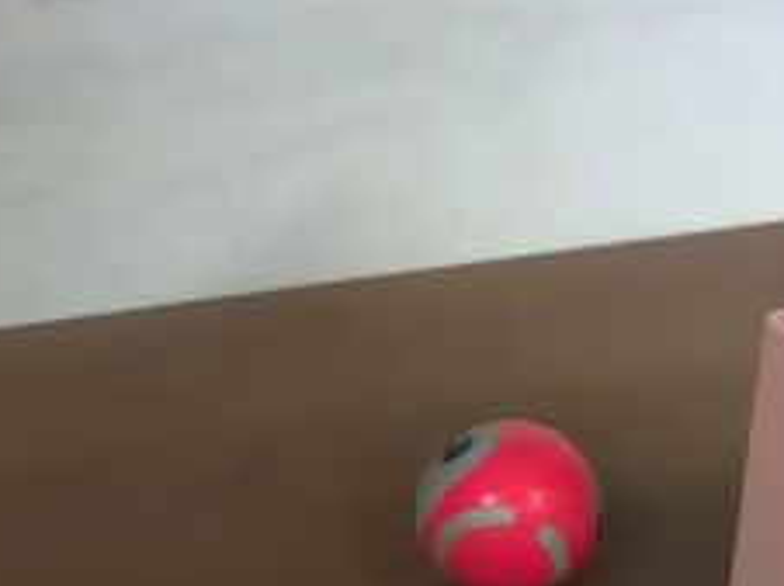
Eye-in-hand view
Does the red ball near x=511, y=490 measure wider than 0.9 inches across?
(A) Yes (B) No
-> (A) Yes
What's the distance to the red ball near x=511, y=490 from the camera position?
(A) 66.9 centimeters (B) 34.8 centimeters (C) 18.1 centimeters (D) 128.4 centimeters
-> (B) 34.8 centimeters
